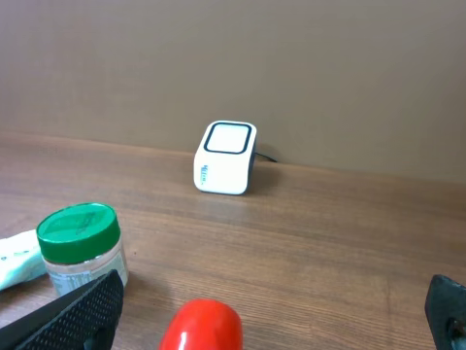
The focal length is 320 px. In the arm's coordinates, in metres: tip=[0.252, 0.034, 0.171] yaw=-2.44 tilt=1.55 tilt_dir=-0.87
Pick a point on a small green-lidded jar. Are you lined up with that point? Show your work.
Small green-lidded jar: at (78, 232)
Where the gripper would land if lowered straight down: below the picture
Offset right in the picture ≈ -0.168 m
Offset up in the picture ≈ 0.153 m
Picture right, in the arm's axes = (cos(yaw), sin(yaw)) = (cos(-2.44), sin(-2.44)) = (-0.764, -0.645)
Picture up, in the arm's axes = (-sin(yaw), cos(yaw)) = (0.645, -0.764)
Move = offset right * picture right + offset up * picture up = -0.168 * (-0.764, -0.645) + 0.153 * (0.645, -0.764) = (0.227, -0.009) m
Target = tip + move = (0.252, 0.034) + (0.227, -0.009) = (0.479, 0.025) m
Distance to move = sqrt(0.227^2 + (-0.009)^2) = 0.227 m
Lined up (within 0.02 m)? 0.227 >= 0.02, so no
